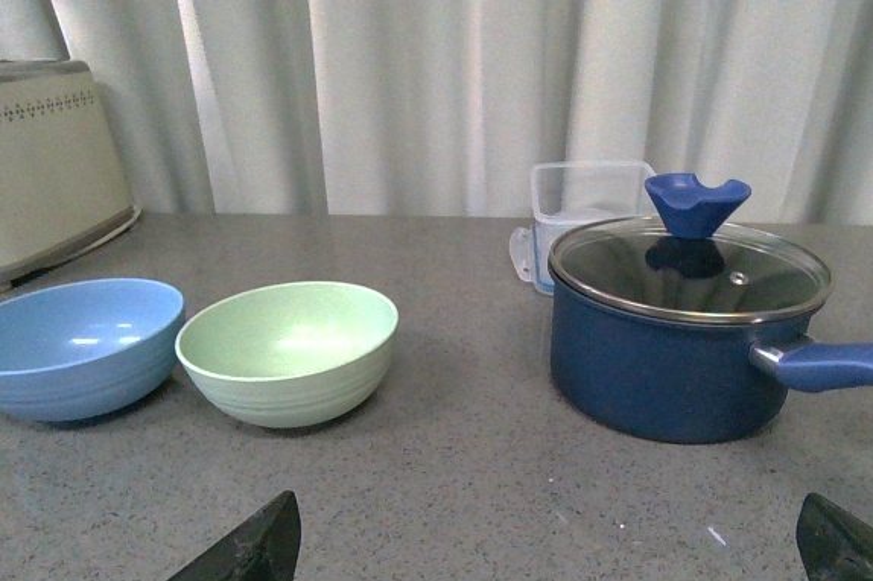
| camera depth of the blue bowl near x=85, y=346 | 42.9 centimetres |
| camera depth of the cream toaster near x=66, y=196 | 61.0 centimetres |
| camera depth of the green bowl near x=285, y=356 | 42.2 centimetres |
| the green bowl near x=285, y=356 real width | 12.2 centimetres |
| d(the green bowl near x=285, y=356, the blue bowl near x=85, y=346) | 14.6 centimetres |
